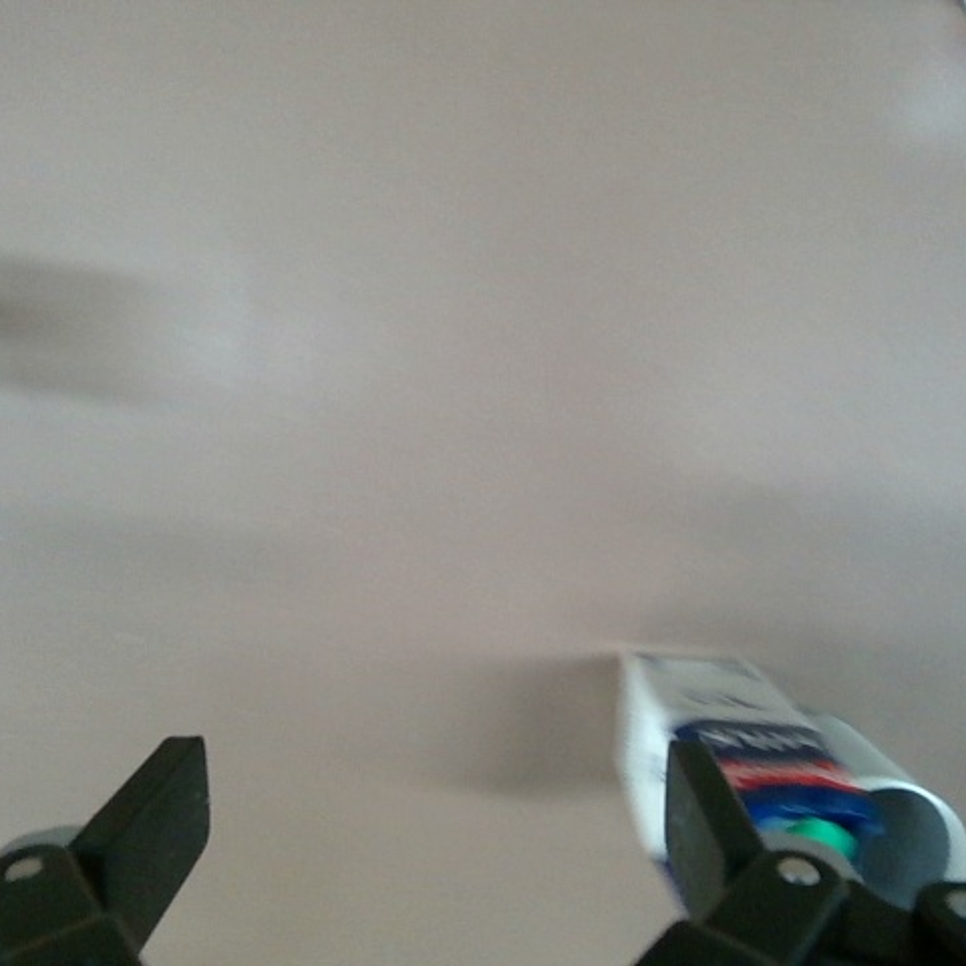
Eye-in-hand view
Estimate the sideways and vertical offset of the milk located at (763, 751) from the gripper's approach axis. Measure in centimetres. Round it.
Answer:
13 centimeters right and 7 centimeters down
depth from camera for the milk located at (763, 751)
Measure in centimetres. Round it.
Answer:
34 centimeters
